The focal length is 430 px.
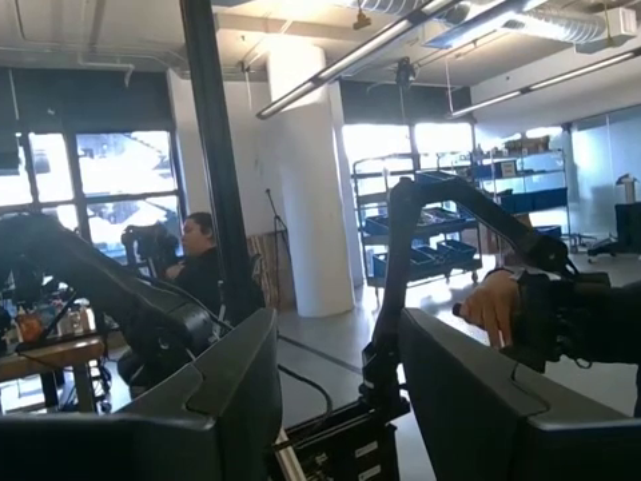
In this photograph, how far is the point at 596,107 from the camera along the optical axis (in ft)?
16.75

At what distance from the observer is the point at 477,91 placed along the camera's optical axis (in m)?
5.84

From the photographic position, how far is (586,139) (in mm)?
5240

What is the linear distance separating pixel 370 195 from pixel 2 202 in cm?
380.8

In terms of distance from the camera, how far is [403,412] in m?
0.77

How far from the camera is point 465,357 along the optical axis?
0.08 meters

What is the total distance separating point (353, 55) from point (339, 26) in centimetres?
87.1

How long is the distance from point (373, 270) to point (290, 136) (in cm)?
179.4

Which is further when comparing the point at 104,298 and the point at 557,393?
the point at 104,298

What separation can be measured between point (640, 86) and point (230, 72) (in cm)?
456.0

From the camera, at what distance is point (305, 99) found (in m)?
4.67

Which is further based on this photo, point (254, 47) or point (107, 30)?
point (254, 47)

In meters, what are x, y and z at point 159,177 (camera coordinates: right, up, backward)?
(-1.754, 0.690, -4.647)

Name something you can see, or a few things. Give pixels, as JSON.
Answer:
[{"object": "person", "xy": [194, 265]}]

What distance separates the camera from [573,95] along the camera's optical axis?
17.111 feet

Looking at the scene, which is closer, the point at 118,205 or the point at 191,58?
the point at 191,58

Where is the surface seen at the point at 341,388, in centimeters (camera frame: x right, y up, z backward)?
(13.8, -100.9, -295.2)

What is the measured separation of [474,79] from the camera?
5.81m
